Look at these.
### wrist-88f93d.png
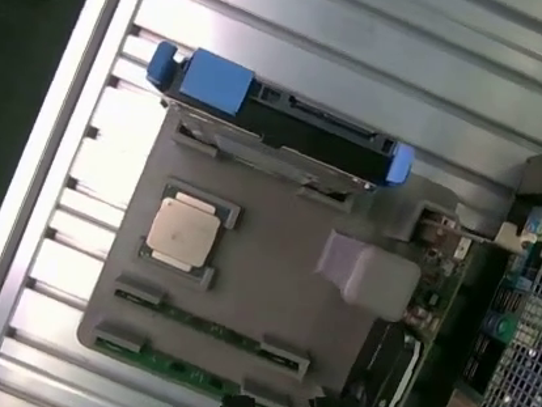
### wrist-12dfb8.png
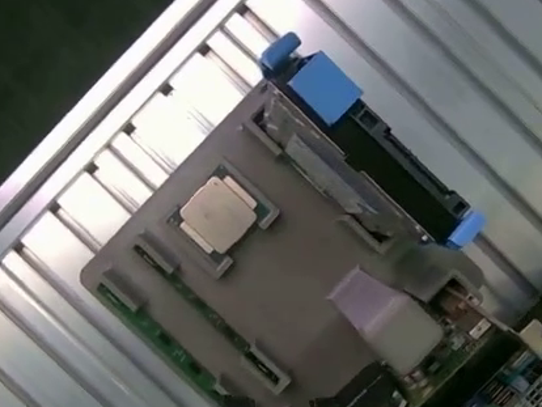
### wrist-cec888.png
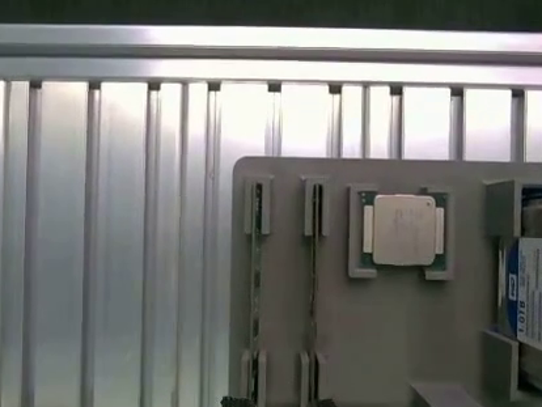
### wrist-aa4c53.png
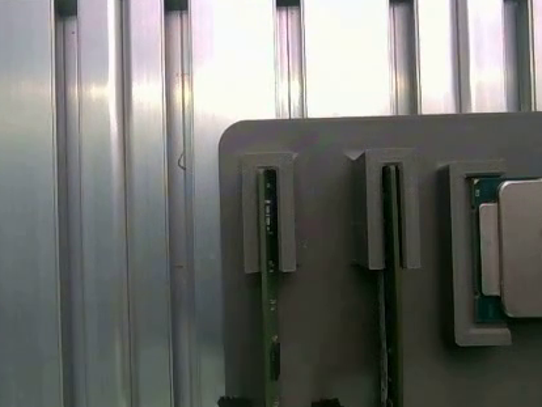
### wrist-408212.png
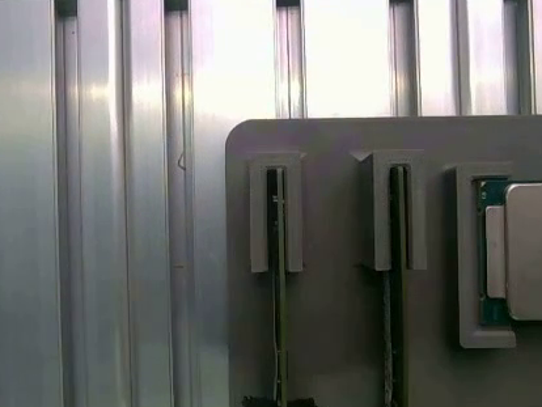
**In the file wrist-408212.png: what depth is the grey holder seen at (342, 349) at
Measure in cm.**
16.8 centimeters

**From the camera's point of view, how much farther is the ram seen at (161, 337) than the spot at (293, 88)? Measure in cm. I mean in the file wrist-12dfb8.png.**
13.7 centimeters

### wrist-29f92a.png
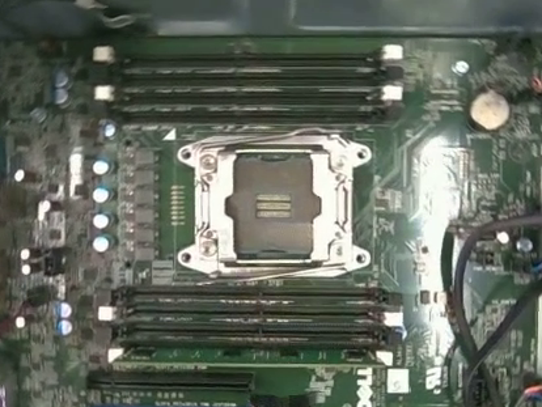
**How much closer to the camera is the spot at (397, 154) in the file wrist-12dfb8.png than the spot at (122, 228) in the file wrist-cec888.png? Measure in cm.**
11.2 centimeters

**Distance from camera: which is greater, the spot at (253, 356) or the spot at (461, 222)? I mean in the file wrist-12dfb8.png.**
the spot at (253, 356)

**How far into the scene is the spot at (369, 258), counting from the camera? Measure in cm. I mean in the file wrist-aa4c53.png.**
15.3 centimeters

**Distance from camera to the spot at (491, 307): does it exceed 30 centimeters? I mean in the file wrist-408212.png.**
no

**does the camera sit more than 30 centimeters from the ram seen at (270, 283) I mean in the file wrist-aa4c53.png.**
no

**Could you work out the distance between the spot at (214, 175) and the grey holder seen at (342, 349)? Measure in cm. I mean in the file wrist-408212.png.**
7.3 centimeters

